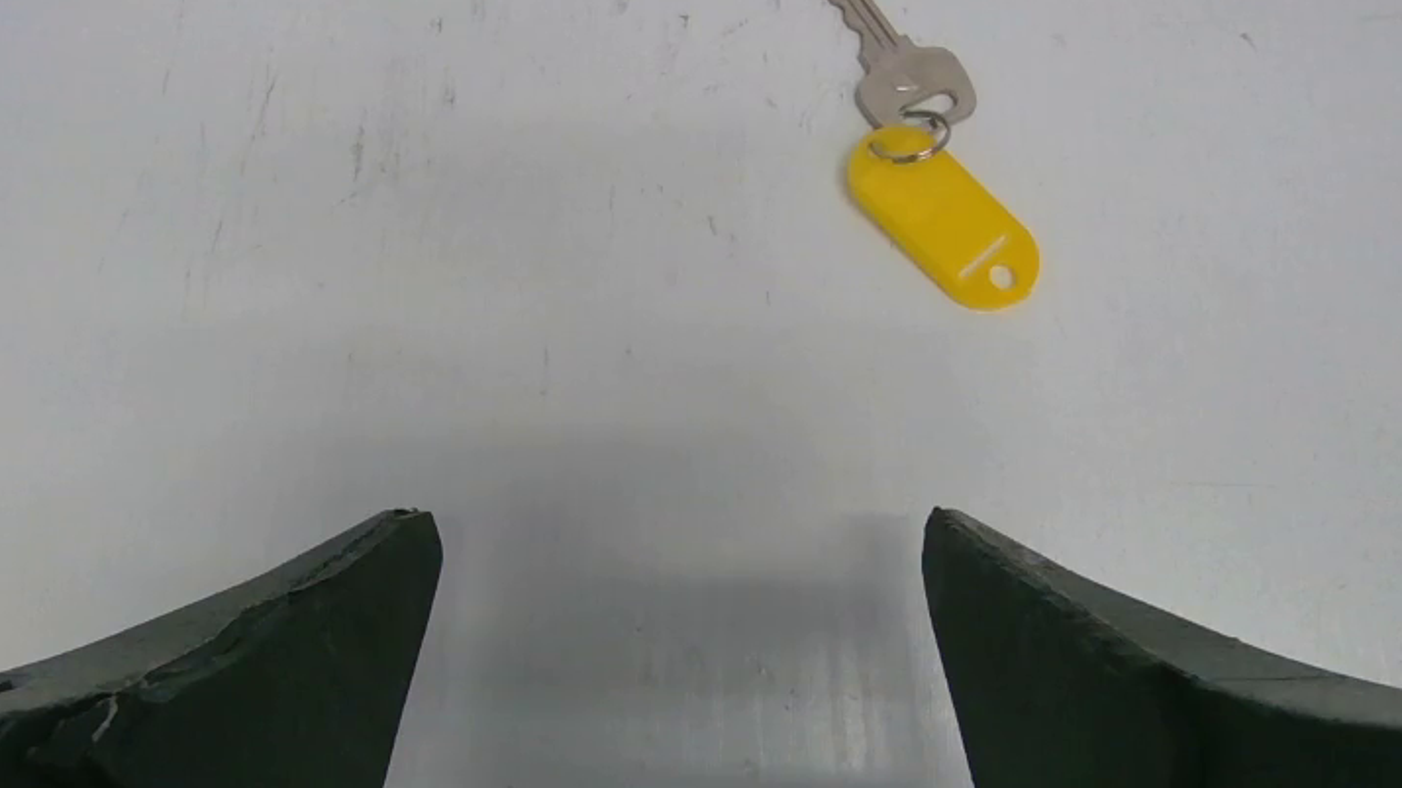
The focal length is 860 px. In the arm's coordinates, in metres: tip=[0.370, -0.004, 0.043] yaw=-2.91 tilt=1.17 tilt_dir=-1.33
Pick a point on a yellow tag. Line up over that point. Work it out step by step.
Yellow tag: at (967, 242)
Going straight down, the gripper lands at: (678, 552)
Gap right in the picture ≈ 0.061 m
Gap up in the picture ≈ 0.065 m
Picture right, in the arm's axes = (cos(yaw), sin(yaw)) = (cos(-2.91), sin(-2.91)) = (-0.973, -0.230)
Picture up, in the arm's axes = (-sin(yaw), cos(yaw)) = (0.230, -0.973)
Move = gap right × picture right + gap up × picture up = 0.061 × (-0.973, -0.230) + 0.065 × (0.230, -0.973) = (-0.044, -0.077) m
Goal = tip + move = (0.370, -0.004) + (-0.044, -0.077) = (0.326, -0.081) m
Distance to move = √((-0.044)² + (-0.077)²) = 0.089 m
Already lined up (within 0.02 m)? 0.089 ≥ 0.02, so no
